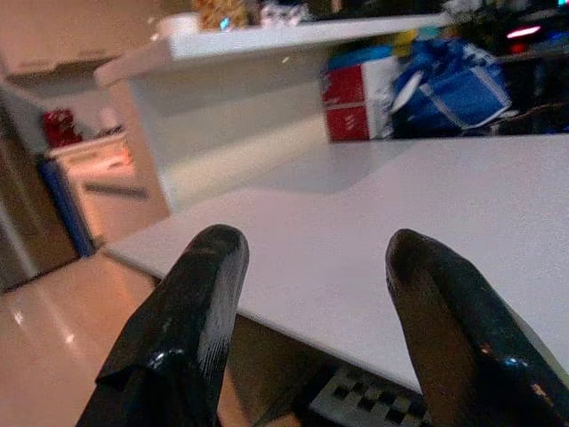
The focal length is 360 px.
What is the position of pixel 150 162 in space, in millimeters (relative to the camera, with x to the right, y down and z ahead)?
(-291, -107, 768)

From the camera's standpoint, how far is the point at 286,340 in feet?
1.153

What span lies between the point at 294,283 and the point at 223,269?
0.341 metres

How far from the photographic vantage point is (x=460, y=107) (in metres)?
0.892

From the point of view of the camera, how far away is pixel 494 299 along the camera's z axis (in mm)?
66

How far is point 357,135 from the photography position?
104.0 cm

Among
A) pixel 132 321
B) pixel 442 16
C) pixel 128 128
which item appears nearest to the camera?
pixel 132 321

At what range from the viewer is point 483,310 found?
6.4cm

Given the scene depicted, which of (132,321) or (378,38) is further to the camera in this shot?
(378,38)

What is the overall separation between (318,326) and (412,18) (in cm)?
98.4

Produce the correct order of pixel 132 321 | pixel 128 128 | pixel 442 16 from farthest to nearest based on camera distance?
1. pixel 442 16
2. pixel 128 128
3. pixel 132 321

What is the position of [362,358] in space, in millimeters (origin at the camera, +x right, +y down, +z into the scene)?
(59, 117, 290)

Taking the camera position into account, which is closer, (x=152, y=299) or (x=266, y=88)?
(x=152, y=299)

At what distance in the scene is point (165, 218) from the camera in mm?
745

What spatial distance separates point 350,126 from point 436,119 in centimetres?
23.4

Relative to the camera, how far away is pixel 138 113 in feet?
2.368

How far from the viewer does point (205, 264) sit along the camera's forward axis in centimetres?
7.4

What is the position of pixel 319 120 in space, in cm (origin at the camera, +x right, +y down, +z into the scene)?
(9.4, -27.4, 107.9)

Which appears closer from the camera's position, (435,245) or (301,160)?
(435,245)

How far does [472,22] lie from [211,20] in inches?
32.51

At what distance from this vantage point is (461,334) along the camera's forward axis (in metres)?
0.064

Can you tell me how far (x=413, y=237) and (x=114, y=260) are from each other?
644 millimetres

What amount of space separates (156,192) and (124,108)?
0.187 meters
